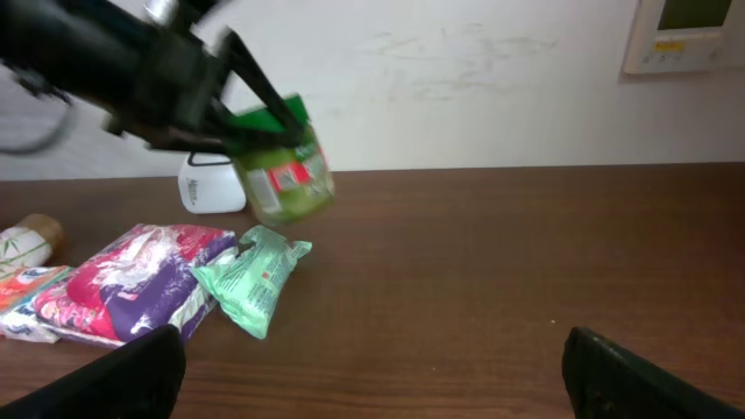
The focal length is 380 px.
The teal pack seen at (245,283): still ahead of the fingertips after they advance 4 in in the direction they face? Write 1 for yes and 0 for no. 1
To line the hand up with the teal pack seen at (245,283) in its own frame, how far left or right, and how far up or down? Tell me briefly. You'd move 4.3 in left and 5.0 in down.
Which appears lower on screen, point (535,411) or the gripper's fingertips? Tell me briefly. In the 2D image, point (535,411) appears lower than the gripper's fingertips.
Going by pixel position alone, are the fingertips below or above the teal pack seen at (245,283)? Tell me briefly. In the photo, the fingertips are below the teal pack seen at (245,283).
